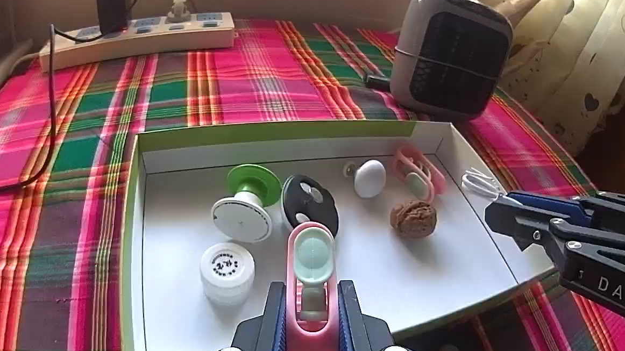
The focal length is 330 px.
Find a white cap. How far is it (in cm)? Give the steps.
Pixel: (227, 274)
Edge pixels: (200, 277), (254, 272)
Apparent size = sqrt((254 - 200)^2 + (277 - 272)^2) = 54 px
Real size: about 2.6 cm
Depth = focal length * real size / apparent size = 330 * 2.6 / 54 = 15.9 cm
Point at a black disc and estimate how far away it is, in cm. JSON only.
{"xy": [310, 201], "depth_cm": 18.6}
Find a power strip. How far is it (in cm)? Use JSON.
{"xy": [138, 43], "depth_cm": 31.1}
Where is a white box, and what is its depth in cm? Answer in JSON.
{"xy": [133, 250], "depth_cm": 14.6}
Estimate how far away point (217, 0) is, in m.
0.434
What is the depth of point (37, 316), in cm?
12.7
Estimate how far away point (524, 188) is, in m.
0.276
